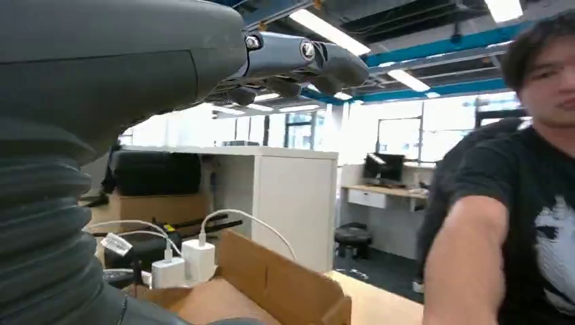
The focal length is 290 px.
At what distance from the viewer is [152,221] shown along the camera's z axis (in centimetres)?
71.3

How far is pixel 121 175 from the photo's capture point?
2.262ft

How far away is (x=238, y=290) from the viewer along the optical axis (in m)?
0.319

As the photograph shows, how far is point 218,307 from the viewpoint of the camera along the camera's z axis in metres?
0.295

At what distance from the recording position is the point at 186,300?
0.309 m

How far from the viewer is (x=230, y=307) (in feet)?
0.956

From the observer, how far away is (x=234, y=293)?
314mm

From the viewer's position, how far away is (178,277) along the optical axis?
1.331 ft

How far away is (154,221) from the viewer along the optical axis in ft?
2.347
